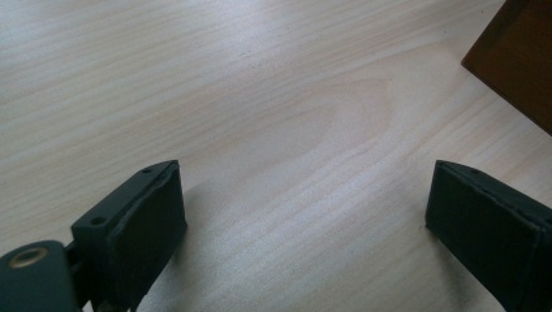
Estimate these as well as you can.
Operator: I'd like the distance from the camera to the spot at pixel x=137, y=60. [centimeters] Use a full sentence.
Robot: The spot at pixel x=137, y=60 sits 13.7 cm from the camera.
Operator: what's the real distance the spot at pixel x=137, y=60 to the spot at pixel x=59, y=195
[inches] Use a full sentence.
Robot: The spot at pixel x=137, y=60 and the spot at pixel x=59, y=195 sit about 2.8 in from each other.
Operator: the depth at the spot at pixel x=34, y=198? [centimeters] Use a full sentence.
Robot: The z-distance from the camera to the spot at pixel x=34, y=198 is 10.4 cm.
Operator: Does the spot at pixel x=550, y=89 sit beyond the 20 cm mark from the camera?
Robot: No.
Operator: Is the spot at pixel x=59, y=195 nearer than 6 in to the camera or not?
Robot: Yes.
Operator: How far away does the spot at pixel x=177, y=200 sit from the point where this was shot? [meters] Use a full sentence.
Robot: The spot at pixel x=177, y=200 sits 0.082 m from the camera.
